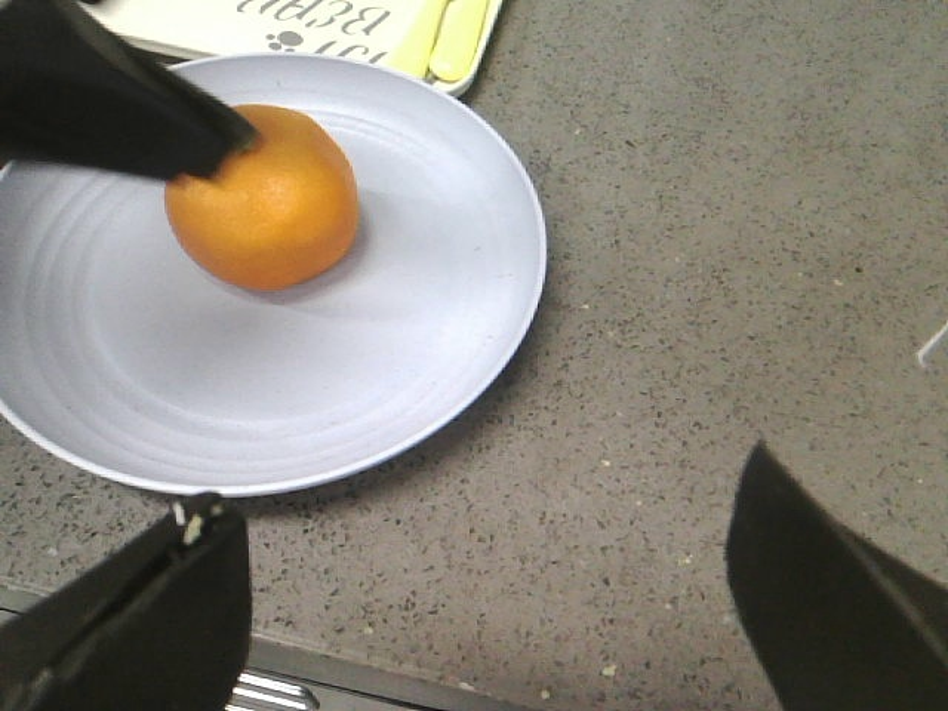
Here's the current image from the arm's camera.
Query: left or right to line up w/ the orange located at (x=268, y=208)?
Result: Left
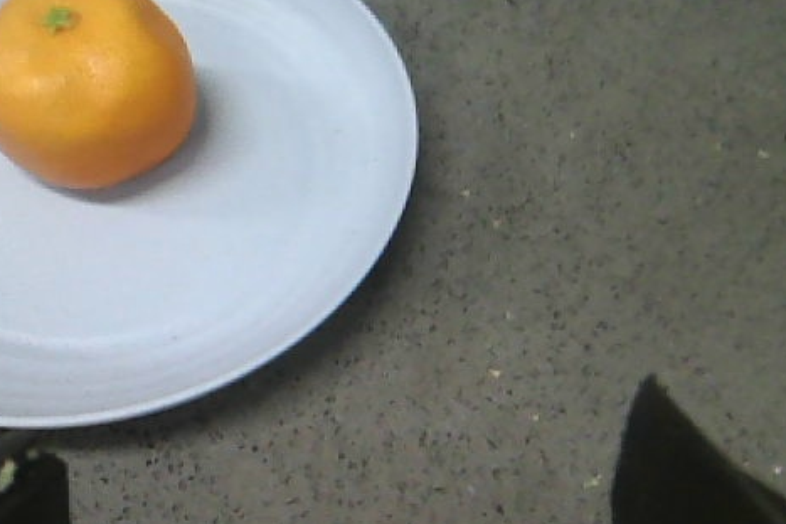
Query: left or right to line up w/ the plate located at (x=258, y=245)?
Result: Left
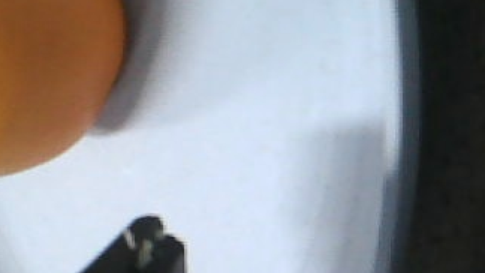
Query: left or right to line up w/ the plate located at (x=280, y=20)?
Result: Left
